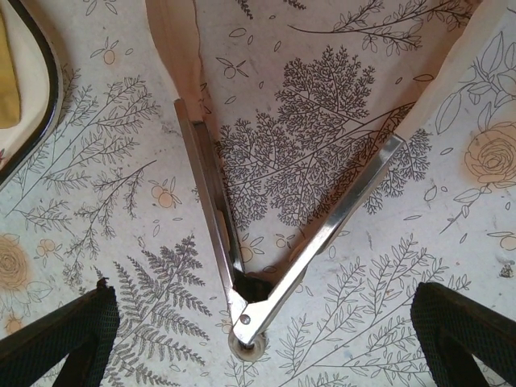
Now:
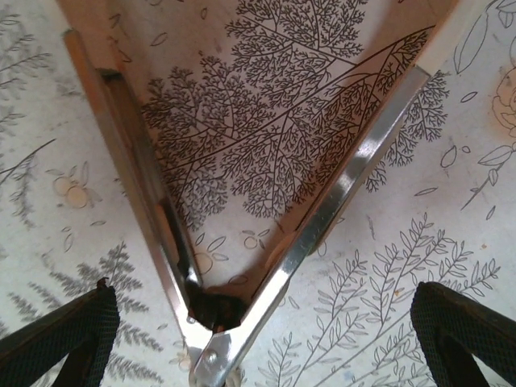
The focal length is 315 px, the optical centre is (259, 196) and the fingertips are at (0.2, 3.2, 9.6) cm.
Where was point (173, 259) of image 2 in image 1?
[226, 248]
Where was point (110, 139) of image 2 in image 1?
[194, 164]
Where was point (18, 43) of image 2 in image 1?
[142, 98]
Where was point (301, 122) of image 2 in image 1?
[322, 160]
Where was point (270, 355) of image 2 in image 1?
[289, 330]
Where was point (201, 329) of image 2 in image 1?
[240, 299]
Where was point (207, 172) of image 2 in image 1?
[254, 190]
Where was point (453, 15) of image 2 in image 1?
[422, 97]
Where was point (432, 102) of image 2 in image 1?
[418, 153]
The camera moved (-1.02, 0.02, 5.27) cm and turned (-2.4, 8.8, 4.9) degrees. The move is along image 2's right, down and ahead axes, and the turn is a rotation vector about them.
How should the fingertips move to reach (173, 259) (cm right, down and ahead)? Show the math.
In image 1: (226, 248)
Lens distortion: small
Without the rotation = (226, 248) rotated by (2.4, -8.8, -4.9) degrees = (180, 241)
Shift in y = 241 - 259 = -18 px
Pixels from centre = 241 - 196 = 45 px
Depth = (focal length * move down - pixels from centre * move ahead) / shift = (315 * 0.02 - 45 * 5.27) / (-18) = (6.3 - 237.15) / (-18) = -230.85 / (-18) = 12.8 cm
Right of the camera = (x - centre x) * depth / focal length = (173 - 259) * 12.8 / 315 = -3.5 cm
Down from the camera = (y - centre y) * depth / focal length = (259 - 196) * 12.8 / 315 = 2.6 cm
Offset = (right, down, depth) - fingertips = (-3.5, 2.6, 12.8) - (0.2, 3.2, 9.6) = (-3.7, -0.6, 3.2) cm
Between the fingers? no
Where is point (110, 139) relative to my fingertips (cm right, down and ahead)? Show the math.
In image 1: (194, 164)
Lens distortion: small
Without the rotation = (194, 164) rotated by (2.4, -8.8, -4.9) degrees = (138, 157)
Shift in x = 138 - 110 = 28 px
Pixels from centre = 138 - 259 = -121 px
Depth = (focal length * move right - pixels from centre * move ahead) / shift = (315 * (-1.02) - (-121) * 5.27) / 28 = (-321.3 - (-637.67)) / 28 = 316.37 / 28 = 11.3 cm
Right of the camera = (x - centre x) * depth / focal length = (110 - 259) * 11.3 / 315 = -5.3 cm
Down from the camera = (y - centre y) * depth / focal length = (139 - 196) * 11.3 / 315 = -2.0 cm
Offset = (right, down, depth) - fingertips = (-5.3, -2.0, 11.3) - (0.2, 3.2, 9.6) = (-5.5, -5.2, 1.7) cm
Between the fingers? no
